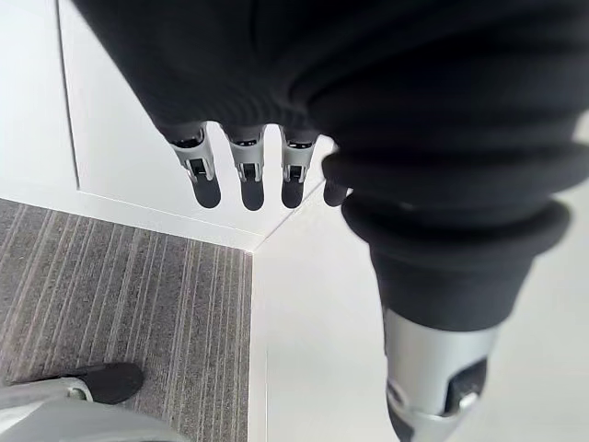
### Which of the surface at (345, 366) or the surface at (256, 300) is the shorter distance from the camera?
Looks like the surface at (345, 366).

### Depth-wise, the surface at (521, 335) or the surface at (302, 90): which comes first?
The surface at (302, 90), I think.

### Work out how far the surface at (105, 360) is from the camera's viewpoint.
Its depth is about 0.495 metres.

### How far is the surface at (345, 366) away from the surface at (521, 335)?
Somewhere around 0.225 metres.

### Estimate the distance between the camera and the surface at (382, 211).
It's 0.065 metres away.

### What is the depth value of the surface at (179, 256)?
I'd estimate 0.638 metres.

